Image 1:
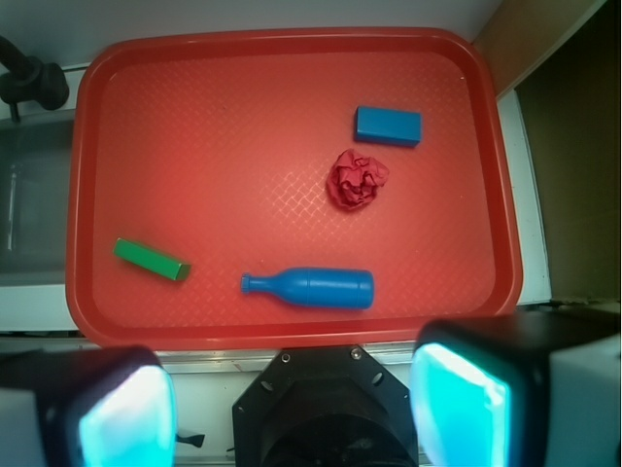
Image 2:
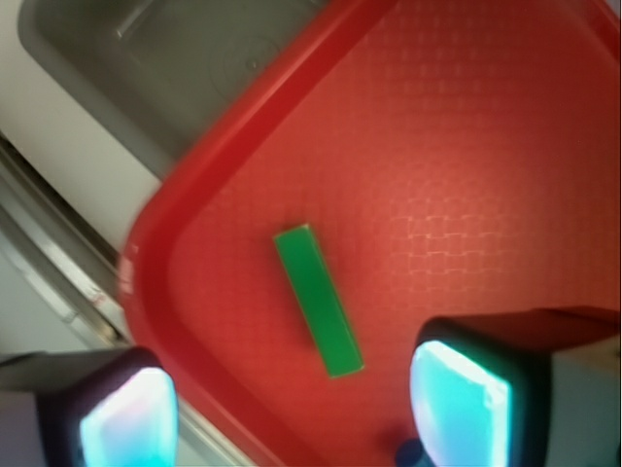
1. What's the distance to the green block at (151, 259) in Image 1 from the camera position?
28.0 centimeters
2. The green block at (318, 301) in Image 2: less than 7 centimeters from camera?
no
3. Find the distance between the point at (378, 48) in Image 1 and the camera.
32.1 centimeters
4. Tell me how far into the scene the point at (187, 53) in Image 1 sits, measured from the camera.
31.4 centimeters
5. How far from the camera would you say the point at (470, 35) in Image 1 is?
31.9 centimeters
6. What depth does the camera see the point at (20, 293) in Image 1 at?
30.6 centimeters
